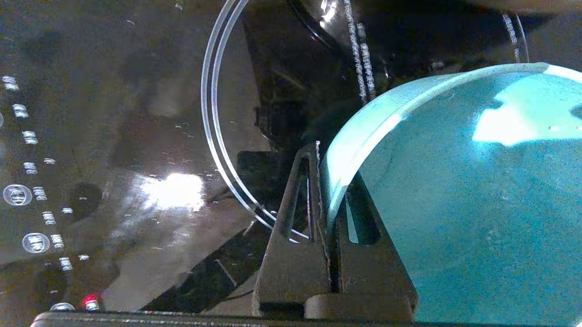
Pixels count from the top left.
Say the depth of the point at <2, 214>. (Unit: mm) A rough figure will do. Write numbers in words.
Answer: One hundred seventy-one millimetres.
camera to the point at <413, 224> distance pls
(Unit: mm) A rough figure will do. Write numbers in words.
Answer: One hundred seventy-eight millimetres.
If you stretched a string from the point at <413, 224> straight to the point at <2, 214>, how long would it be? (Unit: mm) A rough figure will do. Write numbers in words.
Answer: Two hundred forty-four millimetres.
